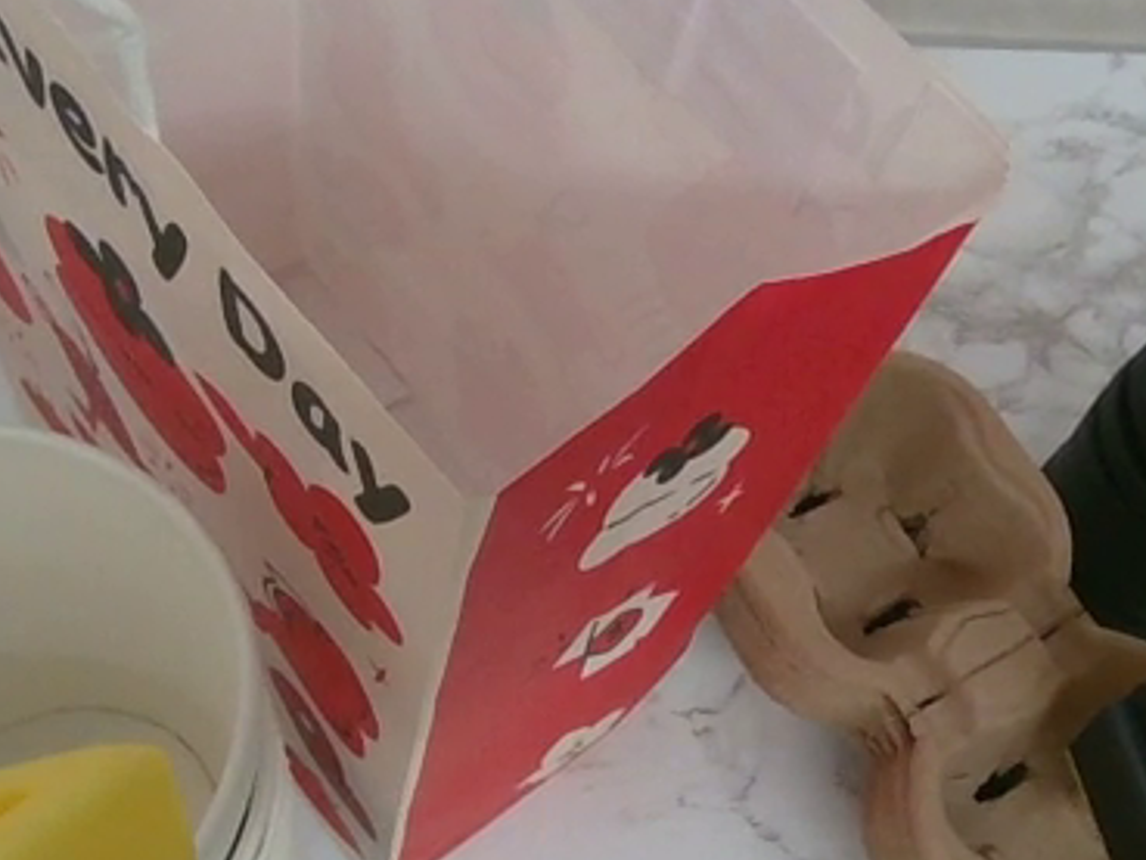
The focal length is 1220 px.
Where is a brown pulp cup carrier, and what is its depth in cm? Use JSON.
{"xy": [911, 616], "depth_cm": 37.7}
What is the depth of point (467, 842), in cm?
37.3
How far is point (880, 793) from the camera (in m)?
0.35
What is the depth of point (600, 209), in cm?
29.2
